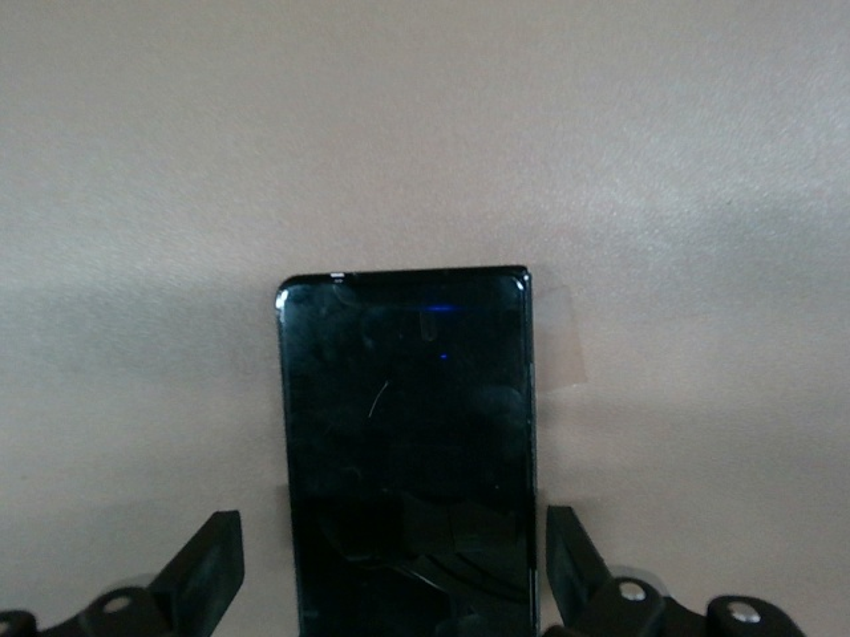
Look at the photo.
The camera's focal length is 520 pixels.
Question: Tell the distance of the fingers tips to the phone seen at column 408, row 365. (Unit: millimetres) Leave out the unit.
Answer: 56

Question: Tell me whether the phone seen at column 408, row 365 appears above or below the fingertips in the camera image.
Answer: above

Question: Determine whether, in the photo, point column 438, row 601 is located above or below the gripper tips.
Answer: below

